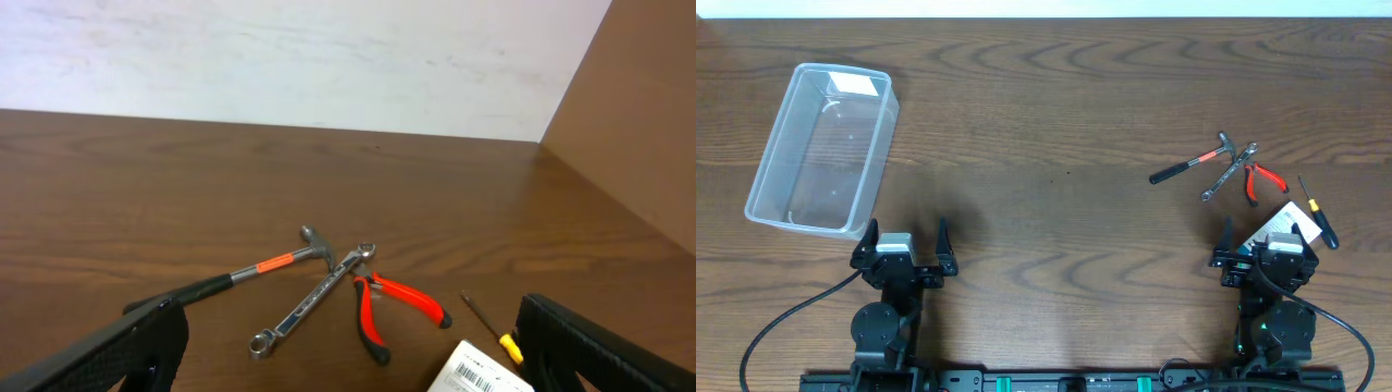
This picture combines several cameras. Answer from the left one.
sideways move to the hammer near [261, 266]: left 77 millimetres
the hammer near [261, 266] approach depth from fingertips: 191 millimetres
